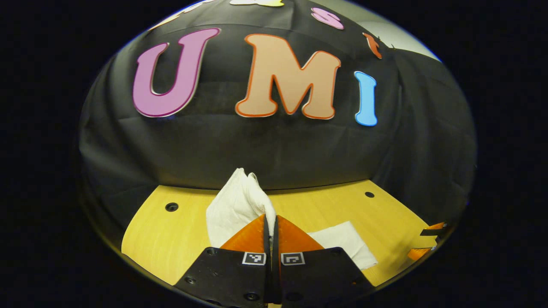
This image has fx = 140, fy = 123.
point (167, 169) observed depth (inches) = 14.5
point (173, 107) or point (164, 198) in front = point (173, 107)
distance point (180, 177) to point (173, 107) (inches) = 10.7
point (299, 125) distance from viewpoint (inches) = 15.0
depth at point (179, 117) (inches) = 11.5
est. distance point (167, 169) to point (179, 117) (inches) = 8.5
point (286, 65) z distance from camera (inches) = 11.1
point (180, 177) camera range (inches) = 15.6
